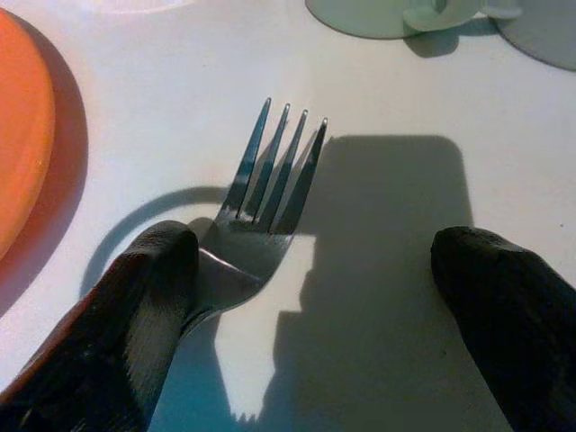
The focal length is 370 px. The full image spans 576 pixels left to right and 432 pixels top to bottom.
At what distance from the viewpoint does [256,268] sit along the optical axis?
0.354ft

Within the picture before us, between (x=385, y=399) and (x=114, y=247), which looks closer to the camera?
(x=385, y=399)

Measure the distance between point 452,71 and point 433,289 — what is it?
0.09 metres

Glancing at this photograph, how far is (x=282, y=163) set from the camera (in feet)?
0.41

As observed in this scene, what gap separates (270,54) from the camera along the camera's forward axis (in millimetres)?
157

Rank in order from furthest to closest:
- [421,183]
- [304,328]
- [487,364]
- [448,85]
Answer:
[448,85]
[421,183]
[304,328]
[487,364]

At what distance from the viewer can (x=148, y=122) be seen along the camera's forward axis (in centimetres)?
14.0

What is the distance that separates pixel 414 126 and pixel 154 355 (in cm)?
11.1

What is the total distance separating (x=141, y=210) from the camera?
12.0 cm

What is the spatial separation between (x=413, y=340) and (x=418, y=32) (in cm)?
12.5

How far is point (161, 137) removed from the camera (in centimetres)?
13.6

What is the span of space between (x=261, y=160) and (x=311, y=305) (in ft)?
0.17

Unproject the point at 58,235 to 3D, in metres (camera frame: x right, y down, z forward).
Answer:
(-0.074, 0.008, 0.118)

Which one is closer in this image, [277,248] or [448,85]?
[277,248]

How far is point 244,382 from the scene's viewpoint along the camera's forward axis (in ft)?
0.31

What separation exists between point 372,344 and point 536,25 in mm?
135

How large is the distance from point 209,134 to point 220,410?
0.297ft

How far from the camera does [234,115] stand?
0.14 m

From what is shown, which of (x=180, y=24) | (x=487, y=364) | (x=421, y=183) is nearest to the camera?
(x=487, y=364)

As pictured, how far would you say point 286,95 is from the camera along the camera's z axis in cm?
14.3

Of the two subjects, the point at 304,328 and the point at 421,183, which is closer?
the point at 304,328

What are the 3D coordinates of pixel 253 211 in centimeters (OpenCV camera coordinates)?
(-1.1, 0.0, 11.7)

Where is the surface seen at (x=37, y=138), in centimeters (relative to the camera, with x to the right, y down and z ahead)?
(-8.4, -2.4, 12.2)
